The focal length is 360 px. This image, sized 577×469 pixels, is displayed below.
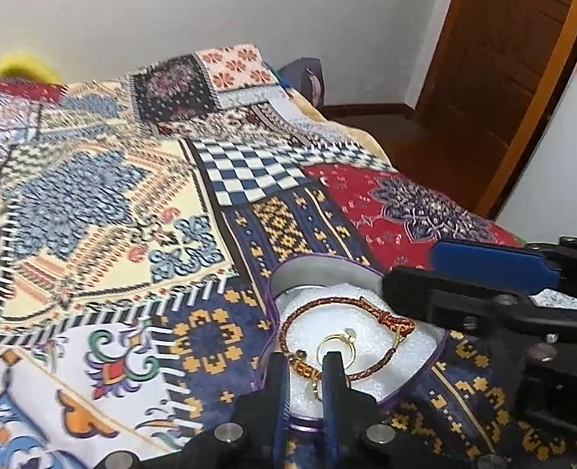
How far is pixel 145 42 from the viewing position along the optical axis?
113.2 centimetres

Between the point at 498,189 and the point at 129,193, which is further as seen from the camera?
the point at 498,189

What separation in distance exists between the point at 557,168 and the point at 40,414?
4.154ft

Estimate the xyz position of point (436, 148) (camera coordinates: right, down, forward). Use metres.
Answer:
(0.845, -0.518, 1.917)

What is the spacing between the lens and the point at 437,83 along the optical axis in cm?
186.4

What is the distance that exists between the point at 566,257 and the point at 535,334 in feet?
0.242

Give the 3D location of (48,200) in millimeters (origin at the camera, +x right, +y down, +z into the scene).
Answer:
(-205, -35, 256)

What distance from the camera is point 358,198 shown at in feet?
0.985

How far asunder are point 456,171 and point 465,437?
6.151ft

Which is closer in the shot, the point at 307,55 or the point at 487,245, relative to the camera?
the point at 487,245

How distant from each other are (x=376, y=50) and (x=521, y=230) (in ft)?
4.034

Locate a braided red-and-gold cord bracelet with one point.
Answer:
(292,315)

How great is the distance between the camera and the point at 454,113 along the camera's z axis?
5.966 ft

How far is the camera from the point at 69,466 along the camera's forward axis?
4.63 inches

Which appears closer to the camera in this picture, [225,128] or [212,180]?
[212,180]

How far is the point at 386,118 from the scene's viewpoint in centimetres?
206.6

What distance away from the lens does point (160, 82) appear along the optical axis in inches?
24.34

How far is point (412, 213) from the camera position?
29.0cm

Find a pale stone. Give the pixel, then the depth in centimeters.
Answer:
(350,333), 18.2 centimeters

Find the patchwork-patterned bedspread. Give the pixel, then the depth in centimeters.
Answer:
(76, 248), 22.4 centimeters
